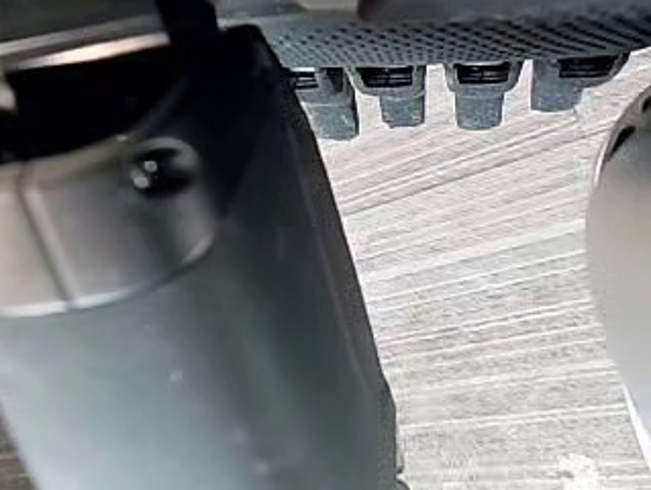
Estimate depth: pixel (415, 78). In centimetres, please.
about 11.4 centimetres
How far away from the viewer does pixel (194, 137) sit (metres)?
about 0.054 metres
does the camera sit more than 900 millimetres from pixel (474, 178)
nope
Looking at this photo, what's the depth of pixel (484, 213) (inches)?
about 26.4 inches
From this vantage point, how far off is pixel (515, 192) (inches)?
about 25.4 inches
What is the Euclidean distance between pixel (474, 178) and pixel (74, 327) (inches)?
about 25.7 inches
